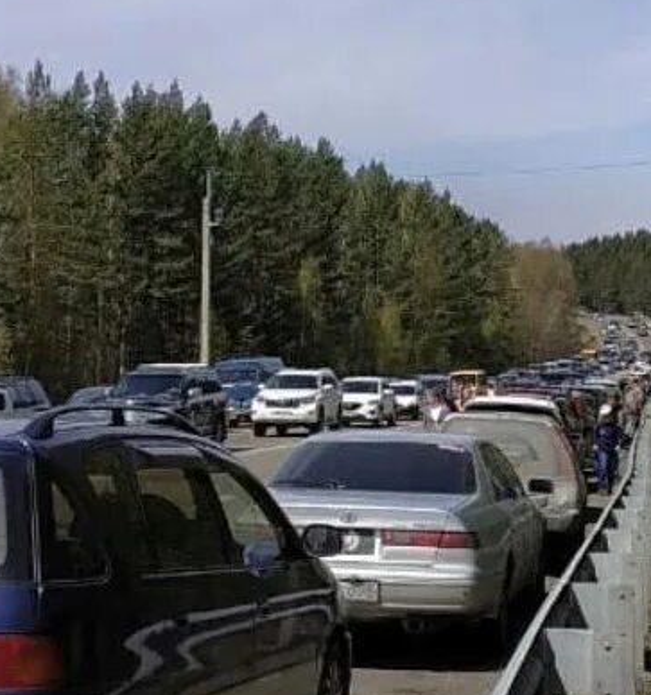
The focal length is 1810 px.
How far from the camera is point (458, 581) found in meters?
11.6

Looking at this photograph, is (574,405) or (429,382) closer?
(574,405)

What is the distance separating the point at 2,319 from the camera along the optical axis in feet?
220

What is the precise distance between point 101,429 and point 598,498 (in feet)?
76.4

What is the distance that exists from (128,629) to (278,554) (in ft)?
6.38

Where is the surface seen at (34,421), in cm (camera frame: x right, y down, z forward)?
(-102, 26, 646)

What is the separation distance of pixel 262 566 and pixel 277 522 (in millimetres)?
611

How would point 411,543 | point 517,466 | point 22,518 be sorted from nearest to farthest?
point 22,518 → point 411,543 → point 517,466

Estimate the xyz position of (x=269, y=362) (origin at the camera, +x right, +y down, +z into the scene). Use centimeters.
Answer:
(-194, 53, 6354)

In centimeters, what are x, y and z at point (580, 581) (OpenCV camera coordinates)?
(147, 135, 1047)

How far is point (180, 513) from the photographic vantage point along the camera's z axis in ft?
23.5

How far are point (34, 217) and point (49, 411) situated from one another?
2803 inches

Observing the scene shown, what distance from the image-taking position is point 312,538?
9025mm

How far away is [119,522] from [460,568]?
5.46 m

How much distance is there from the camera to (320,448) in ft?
43.0

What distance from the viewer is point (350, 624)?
39.4 feet

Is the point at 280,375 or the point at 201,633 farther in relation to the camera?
the point at 280,375

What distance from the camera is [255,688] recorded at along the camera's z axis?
7.44 metres

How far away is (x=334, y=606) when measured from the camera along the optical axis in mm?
8751

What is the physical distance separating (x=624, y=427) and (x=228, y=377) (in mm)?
19226

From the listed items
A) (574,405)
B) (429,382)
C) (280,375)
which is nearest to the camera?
(574,405)

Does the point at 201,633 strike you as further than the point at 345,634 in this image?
No

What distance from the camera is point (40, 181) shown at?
76.8 metres
